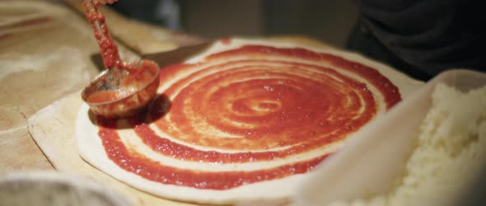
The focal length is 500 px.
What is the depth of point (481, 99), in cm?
40.4
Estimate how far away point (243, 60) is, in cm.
69.1
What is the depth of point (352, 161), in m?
0.37
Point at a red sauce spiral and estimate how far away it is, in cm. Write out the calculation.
Pixel: (251, 114)
Opposite edges: (105, 147), (392, 85)
Size in pixels = sqrt((392 - 105)^2 + (147 - 85)^2) = 294 px
Real size: about 33.0 cm
Depth = focal length * real size / size in pixels = 500 * 33.0 / 294 = 56.1 cm
